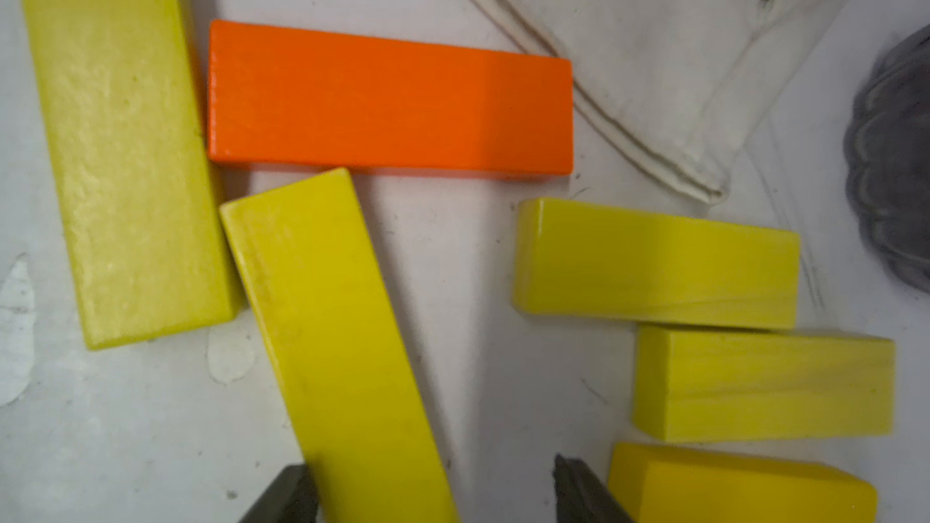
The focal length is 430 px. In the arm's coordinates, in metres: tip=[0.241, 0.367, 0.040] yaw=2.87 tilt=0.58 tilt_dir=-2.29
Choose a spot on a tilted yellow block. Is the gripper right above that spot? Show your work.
Tilted yellow block: pixel (335, 369)
Spot straight below the gripper: (426, 476)
Error right in the picture: about -0.021 m
Error up in the picture: about 0.024 m
Picture right, in the arm's axes = (cos(yaw), sin(yaw)) = (cos(2.87), sin(2.87)) = (-0.963, 0.268)
Picture up, in the arm's axes = (-sin(yaw), cos(yaw)) = (-0.268, -0.963)
Move = error right * picture right + error up * picture up = -0.021 * (-0.963, 0.268) + 0.024 * (-0.268, -0.963) = (0.014, -0.029) m
New position = tip + move = (0.241, 0.367) + (0.014, -0.029) = (0.255, 0.338) m
Distance to move = sqrt(0.014^2 + (-0.029)^2) = 0.032 m
Lined up (within 0.02 m)? 0.032 >= 0.02, so no
